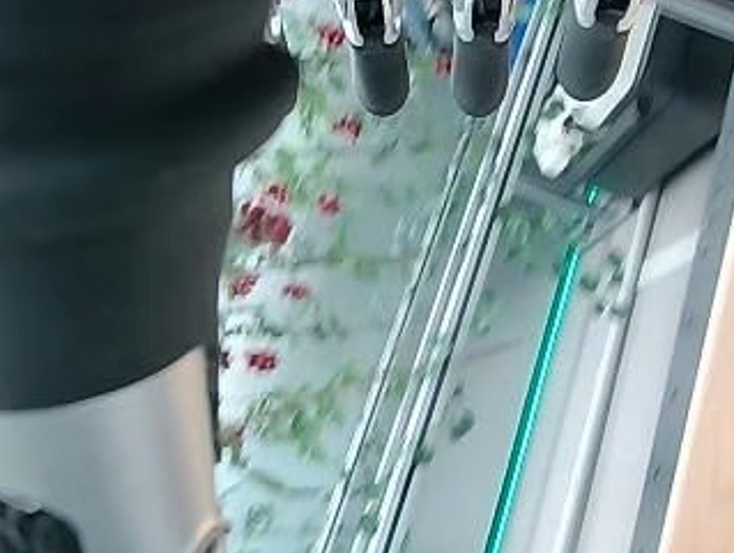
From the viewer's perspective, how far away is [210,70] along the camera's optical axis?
2.90 inches

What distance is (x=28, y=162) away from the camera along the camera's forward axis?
6.9 centimetres

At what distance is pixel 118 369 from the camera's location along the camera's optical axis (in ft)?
0.280

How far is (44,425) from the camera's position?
0.284ft

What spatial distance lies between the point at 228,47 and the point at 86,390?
0.139 feet

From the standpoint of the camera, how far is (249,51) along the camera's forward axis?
3.03 inches

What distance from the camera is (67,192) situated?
0.071 metres

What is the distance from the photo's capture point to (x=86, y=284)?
0.078 meters

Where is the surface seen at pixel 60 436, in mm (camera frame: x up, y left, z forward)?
(-19, 37, 88)

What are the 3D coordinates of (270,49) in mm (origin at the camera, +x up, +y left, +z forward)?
(25, 11, 81)

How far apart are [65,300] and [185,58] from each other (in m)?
0.029

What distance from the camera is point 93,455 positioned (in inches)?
3.54

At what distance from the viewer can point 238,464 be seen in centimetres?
113.3

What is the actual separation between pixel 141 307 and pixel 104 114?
2.3 centimetres

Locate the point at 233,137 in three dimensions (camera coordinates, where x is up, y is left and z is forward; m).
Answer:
(0.015, 0.014, 0.078)
